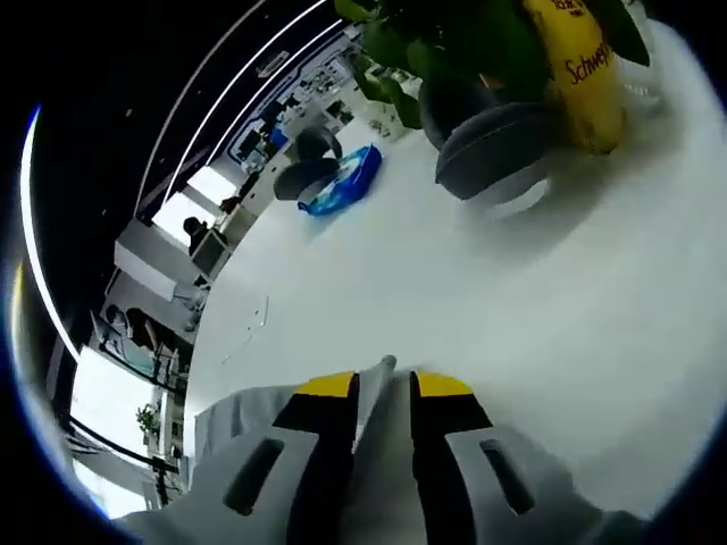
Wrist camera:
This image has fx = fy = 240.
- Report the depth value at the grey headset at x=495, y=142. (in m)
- That's 0.109 m.
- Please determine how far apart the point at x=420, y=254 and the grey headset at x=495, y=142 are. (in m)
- 0.115 m
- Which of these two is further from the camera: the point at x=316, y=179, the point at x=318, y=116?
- That's the point at x=318, y=116.
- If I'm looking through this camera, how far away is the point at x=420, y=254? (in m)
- Depth: 0.203 m.
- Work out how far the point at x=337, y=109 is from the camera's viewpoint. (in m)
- 2.025 m.
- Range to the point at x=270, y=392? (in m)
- Its depth is about 0.243 m.
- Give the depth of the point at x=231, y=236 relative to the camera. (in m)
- Estimated at 2.556 m.
